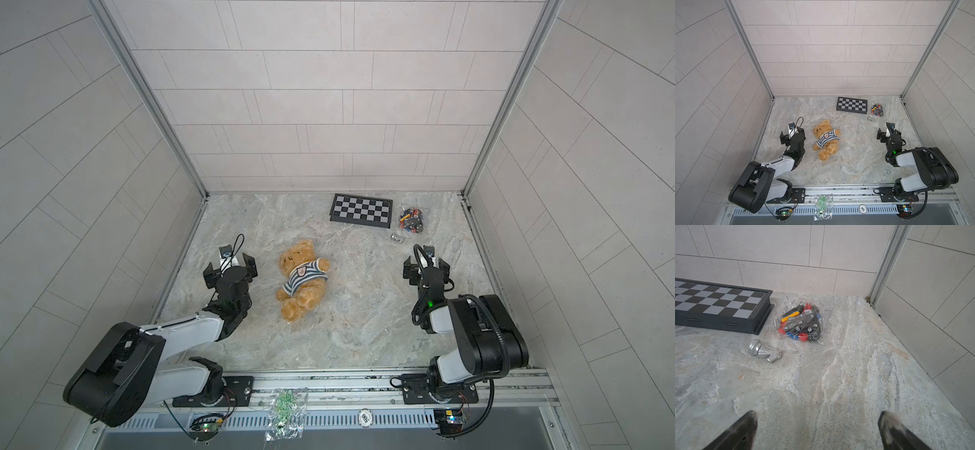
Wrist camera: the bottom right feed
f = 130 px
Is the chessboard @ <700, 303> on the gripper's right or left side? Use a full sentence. To reach the chessboard @ <700, 303>, the hand has to go left.
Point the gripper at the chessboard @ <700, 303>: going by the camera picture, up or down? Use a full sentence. For pointing at the chessboard @ <700, 303>, the required shift in the wrist image is up.
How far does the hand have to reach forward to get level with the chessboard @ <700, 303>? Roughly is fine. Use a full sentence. The chessboard @ <700, 303> lies ahead of the gripper tips, along the gripper axis, by 21 cm.
